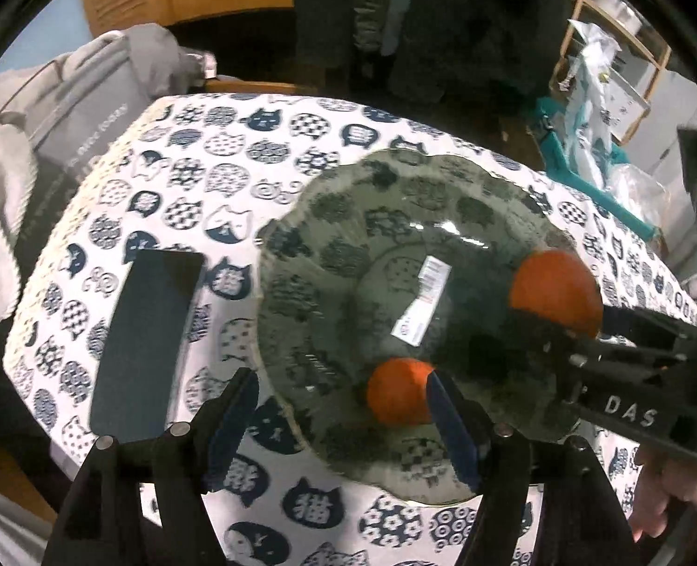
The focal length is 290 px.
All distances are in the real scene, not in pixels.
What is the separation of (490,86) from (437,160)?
0.364m

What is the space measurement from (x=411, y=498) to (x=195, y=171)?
1.032 ft

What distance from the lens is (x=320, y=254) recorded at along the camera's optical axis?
0.225m

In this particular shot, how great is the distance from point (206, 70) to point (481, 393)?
873 millimetres

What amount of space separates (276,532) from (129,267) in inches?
9.32

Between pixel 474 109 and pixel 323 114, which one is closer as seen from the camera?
pixel 323 114

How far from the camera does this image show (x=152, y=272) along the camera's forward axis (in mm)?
192

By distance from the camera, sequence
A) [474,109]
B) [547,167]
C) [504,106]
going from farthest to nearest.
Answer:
[474,109], [504,106], [547,167]

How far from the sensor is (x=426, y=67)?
0.338 m

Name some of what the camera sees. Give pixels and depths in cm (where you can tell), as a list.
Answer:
- white cloth [268,122]: 26.2 cm
- scalloped green glass plate [342,225]
- small orange [401,392]: 14.7 cm
- flat black slab [147,341]: 16.6 cm

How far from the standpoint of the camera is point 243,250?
0.719 feet

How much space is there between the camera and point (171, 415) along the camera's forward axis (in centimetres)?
14.9

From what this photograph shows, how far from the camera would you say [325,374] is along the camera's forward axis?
0.185 metres

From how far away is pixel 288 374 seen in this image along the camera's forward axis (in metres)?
0.180

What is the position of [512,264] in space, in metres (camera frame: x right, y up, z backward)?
(0.147, 0.018, -0.226)

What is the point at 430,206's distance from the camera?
0.804 ft

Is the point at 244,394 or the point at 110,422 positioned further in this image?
the point at 110,422

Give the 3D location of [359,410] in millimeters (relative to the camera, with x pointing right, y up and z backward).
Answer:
(8, -83, -174)
